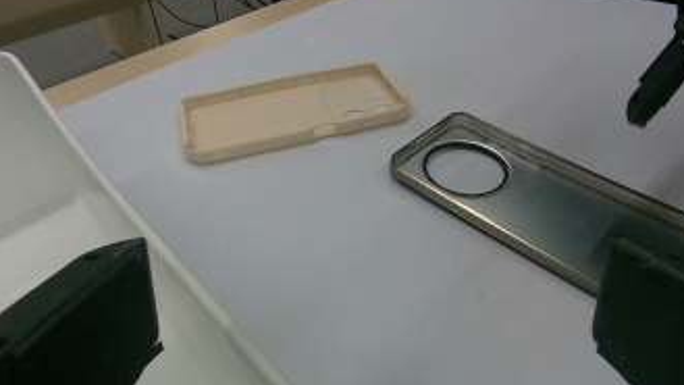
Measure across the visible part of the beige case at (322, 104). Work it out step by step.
Real span: about 17.1 cm
Edge pixels: (184, 133), (400, 89)
Span in the image = sqrt((400 - 184)^2 + (133 - 89)^2) = 220 px
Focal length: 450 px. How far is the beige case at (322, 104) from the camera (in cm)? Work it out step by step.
Distance from the camera = focal length * real span / span in the image = 450 * 17.1 / 220 = 35.0 cm
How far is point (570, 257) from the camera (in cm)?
24.0
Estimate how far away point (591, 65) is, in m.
0.39
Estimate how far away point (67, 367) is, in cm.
6.2
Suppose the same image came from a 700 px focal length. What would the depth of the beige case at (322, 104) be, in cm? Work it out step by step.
Distance from the camera = focal length * real span / span in the image = 700 * 17.1 / 220 = 54.4 cm
